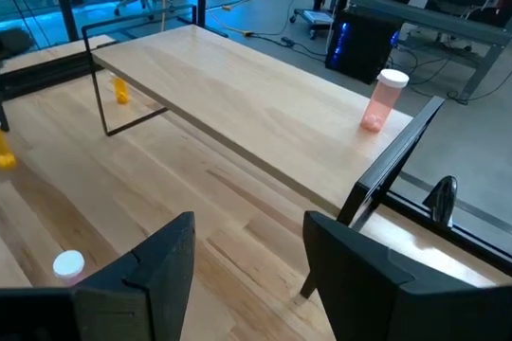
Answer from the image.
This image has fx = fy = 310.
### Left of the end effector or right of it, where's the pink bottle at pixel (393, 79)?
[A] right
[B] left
[A] right

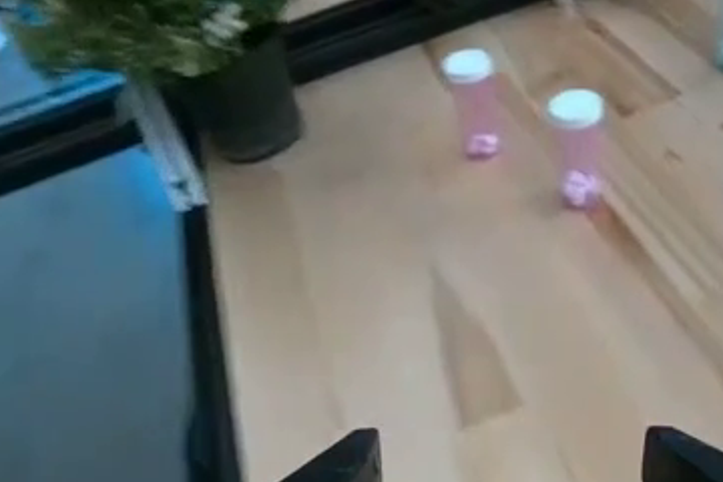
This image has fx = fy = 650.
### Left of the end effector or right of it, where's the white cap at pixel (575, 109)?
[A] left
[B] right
[B] right

